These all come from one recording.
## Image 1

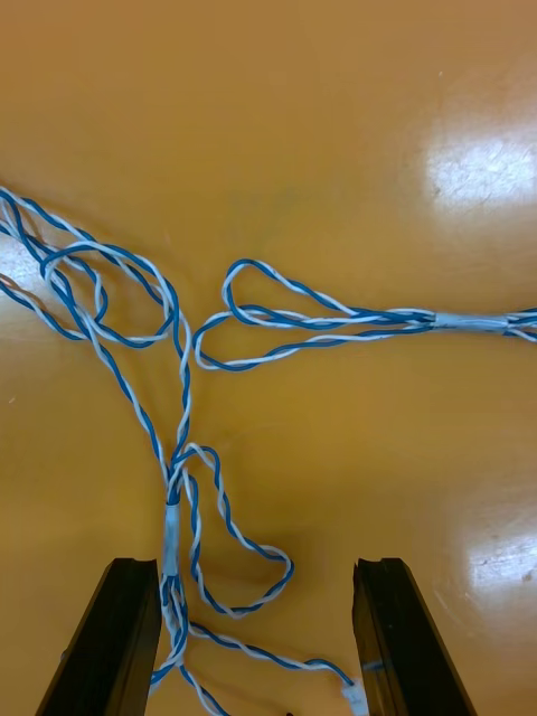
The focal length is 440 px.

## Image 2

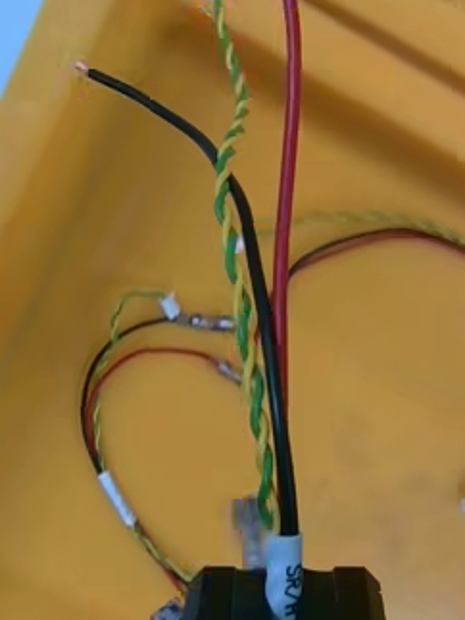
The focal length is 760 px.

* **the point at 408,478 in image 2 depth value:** 29.7 centimetres
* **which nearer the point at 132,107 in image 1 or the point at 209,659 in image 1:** the point at 132,107 in image 1
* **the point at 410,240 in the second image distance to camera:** 26.9 centimetres
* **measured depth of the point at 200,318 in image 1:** 11.0 centimetres
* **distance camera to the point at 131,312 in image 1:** 10.9 centimetres
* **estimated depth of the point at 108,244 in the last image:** 28.0 centimetres
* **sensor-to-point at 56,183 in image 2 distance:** 24.3 centimetres
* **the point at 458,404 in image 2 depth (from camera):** 28.6 centimetres
